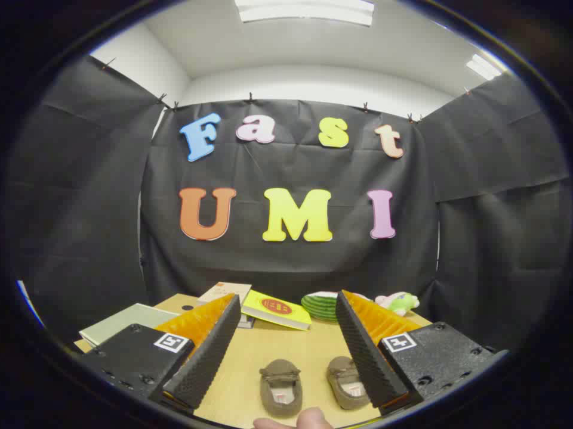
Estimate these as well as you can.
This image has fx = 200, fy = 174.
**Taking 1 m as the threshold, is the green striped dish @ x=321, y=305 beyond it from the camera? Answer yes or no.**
No.

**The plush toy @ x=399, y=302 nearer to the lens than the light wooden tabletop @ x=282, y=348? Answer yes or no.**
No.

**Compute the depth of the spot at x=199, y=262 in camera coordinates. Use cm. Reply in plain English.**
From the viewpoint of this photo, the spot at x=199, y=262 is 92.8 cm away.

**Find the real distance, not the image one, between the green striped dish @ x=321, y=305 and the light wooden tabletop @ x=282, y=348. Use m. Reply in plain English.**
The vector from the green striped dish @ x=321, y=305 to the light wooden tabletop @ x=282, y=348 has a length of 0.271 m.

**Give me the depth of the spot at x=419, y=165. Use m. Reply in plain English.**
The distance from the camera to the spot at x=419, y=165 is 0.959 m.

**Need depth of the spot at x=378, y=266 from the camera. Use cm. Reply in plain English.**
The spot at x=378, y=266 appears at a camera distance of 91.4 cm.

